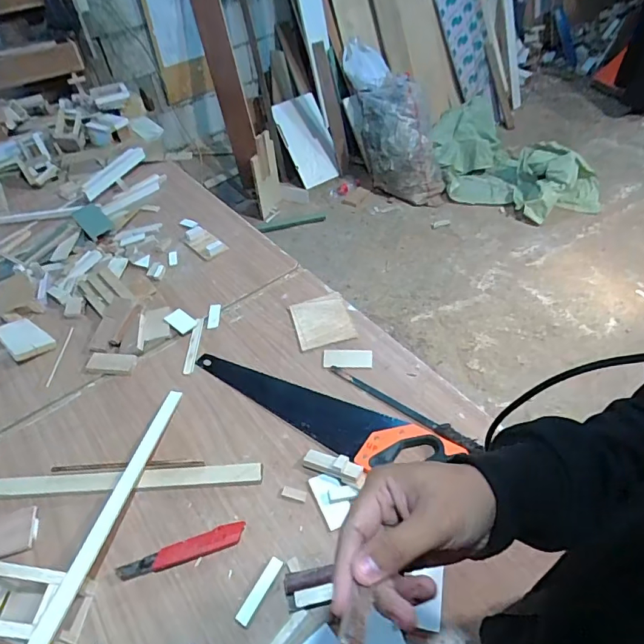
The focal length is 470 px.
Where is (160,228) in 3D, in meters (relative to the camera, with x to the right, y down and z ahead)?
(-0.449, -0.259, 1.306)

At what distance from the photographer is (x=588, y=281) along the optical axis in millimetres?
2074

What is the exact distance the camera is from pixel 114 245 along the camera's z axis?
1.265 meters

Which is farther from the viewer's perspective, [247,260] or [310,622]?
[247,260]

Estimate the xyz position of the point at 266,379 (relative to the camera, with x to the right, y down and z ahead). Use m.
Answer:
(-0.106, 0.111, 0.896)

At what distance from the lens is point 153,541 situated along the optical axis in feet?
2.358

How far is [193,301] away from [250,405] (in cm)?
34.8

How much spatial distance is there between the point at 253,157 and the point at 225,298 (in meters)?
1.715

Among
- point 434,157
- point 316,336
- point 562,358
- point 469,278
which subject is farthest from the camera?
point 434,157

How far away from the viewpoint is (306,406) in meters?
0.839

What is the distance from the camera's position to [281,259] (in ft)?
3.795

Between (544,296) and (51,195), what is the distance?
6.286ft

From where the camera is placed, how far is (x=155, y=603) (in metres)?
0.651

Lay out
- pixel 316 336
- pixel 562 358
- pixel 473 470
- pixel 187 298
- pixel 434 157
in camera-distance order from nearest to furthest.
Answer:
pixel 473 470 < pixel 316 336 < pixel 187 298 < pixel 562 358 < pixel 434 157

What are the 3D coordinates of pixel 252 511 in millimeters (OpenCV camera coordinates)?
(-107, 292, 724)

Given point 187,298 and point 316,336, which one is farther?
point 187,298

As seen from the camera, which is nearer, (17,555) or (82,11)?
(17,555)

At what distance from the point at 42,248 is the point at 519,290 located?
1804 mm

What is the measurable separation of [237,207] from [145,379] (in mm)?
2077

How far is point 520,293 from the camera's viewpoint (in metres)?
2.038

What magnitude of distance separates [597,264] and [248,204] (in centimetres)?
187.2

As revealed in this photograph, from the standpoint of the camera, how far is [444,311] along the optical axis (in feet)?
6.571

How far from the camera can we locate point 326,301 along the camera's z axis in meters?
1.028
